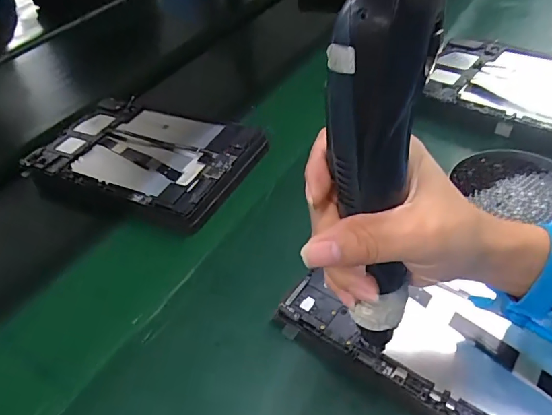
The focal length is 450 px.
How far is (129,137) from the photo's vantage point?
52.1 cm

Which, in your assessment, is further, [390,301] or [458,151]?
[458,151]

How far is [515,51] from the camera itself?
0.545 metres

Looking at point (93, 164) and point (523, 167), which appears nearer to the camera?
point (523, 167)

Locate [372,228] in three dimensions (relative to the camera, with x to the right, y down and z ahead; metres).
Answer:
(0.044, 0.009, 0.206)

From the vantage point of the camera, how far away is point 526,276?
0.803ft

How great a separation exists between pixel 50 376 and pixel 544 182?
451 mm

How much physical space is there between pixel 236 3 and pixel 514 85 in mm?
689

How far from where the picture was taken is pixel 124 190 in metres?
0.461

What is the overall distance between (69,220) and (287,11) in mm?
542

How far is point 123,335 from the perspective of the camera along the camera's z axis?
0.365m

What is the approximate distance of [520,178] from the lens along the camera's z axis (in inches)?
16.56

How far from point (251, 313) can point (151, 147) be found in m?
0.239

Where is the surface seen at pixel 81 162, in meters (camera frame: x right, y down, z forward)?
(-0.216, -0.050, 0.503)

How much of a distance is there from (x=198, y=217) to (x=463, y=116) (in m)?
0.296

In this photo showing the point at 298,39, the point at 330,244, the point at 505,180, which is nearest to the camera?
the point at 330,244

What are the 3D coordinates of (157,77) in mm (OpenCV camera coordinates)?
(-319, -348, 1214)

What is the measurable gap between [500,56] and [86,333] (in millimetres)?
536

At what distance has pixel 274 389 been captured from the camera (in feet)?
1.043

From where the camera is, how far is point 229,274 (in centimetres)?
39.3

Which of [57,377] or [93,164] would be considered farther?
[93,164]

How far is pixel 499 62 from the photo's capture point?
1.761 feet

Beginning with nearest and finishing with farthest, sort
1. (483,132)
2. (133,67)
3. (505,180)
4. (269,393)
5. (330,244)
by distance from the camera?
(330,244) < (269,393) < (505,180) < (483,132) < (133,67)
